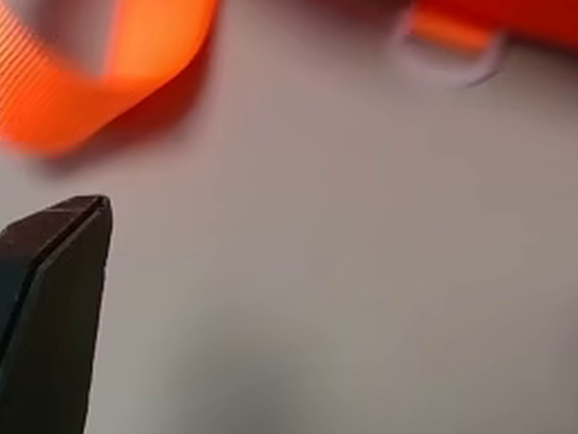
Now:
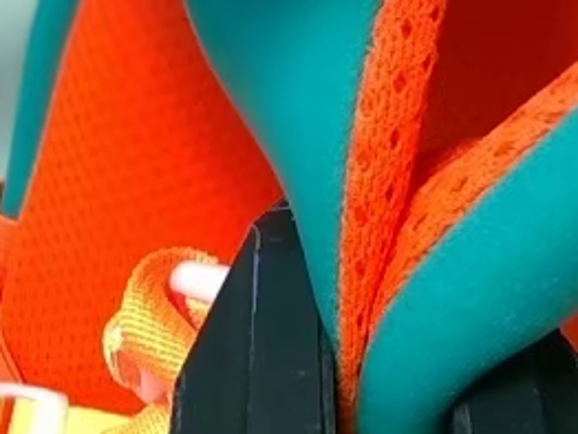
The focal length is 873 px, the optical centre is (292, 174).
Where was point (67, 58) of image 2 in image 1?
out of view
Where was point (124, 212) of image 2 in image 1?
out of view
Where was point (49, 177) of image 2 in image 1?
out of view
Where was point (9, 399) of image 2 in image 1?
out of view
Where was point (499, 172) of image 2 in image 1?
moved
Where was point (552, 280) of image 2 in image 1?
moved
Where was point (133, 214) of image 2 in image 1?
out of view
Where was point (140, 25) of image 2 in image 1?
out of view
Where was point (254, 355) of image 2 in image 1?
on the gripper
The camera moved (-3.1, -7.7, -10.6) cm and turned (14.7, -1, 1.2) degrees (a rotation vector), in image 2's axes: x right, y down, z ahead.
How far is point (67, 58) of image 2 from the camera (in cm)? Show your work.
In image 1: out of view, so can't triangulate
Depth ~ 16.4 cm
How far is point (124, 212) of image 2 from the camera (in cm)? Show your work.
In image 1: out of view, so can't triangulate
Depth ~ 16.7 cm
